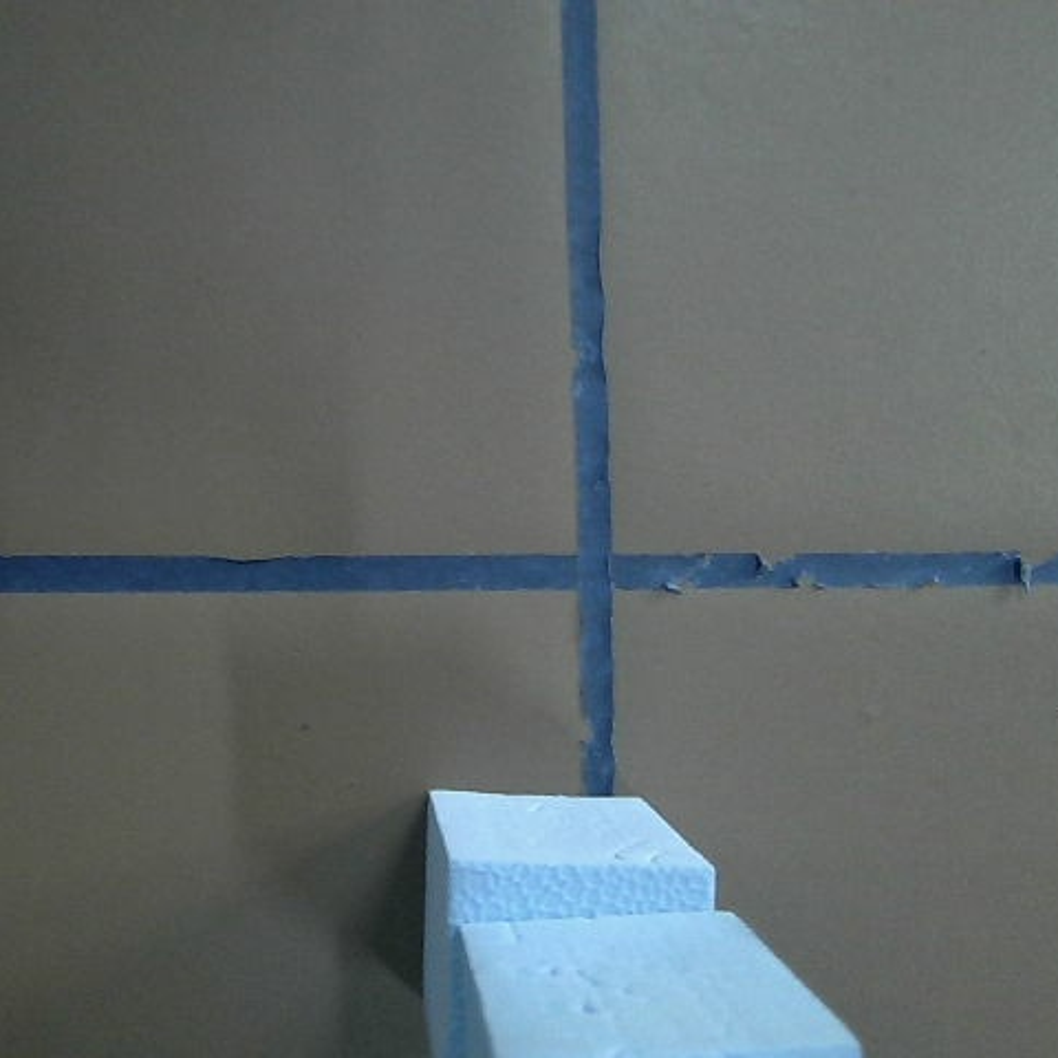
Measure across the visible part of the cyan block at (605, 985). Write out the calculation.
True span ≈ 6.7 cm
Edges: (466, 985), (801, 985)
Span in pixels = 801 − 466 = 335 px
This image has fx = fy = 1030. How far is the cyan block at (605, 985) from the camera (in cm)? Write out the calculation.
Depth = focal length × true span / span in pixels = 1030 × 6.7 / 335 = 20.6 cm
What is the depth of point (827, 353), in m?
0.29
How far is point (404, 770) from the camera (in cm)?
27.7
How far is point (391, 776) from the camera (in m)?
0.28
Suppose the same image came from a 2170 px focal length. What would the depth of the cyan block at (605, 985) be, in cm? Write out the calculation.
Depth = focal length × true span / span in pixels = 2170 × 6.7 / 335 = 43.4 cm
